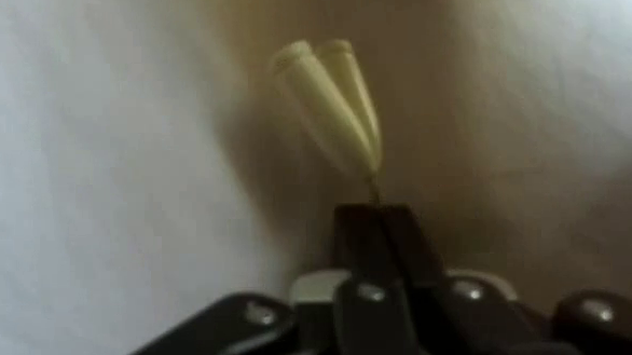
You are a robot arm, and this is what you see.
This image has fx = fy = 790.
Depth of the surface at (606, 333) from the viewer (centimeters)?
Roughly 12.0 cm from the viewpoint.

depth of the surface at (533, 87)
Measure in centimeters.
Close to 17.9 cm.

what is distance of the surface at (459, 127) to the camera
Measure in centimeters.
Maybe 17.5 cm.

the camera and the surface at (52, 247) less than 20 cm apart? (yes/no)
yes

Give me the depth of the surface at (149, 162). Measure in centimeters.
17.0 cm, roughly.

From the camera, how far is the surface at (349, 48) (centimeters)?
I'd say 17.8 cm.

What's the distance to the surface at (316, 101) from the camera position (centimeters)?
It's about 16.9 cm away.

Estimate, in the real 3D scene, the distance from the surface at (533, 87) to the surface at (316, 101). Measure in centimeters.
Somewhere around 4.8 cm.

